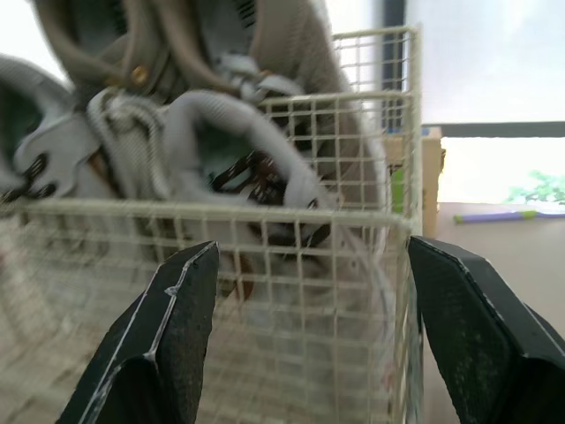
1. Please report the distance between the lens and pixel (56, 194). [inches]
6.7in
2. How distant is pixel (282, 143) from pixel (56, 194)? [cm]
11.6cm
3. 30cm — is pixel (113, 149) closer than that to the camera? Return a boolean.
true
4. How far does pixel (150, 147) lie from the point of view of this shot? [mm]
203mm
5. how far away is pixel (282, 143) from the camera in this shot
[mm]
139mm
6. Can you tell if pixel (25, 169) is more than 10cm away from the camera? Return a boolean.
true
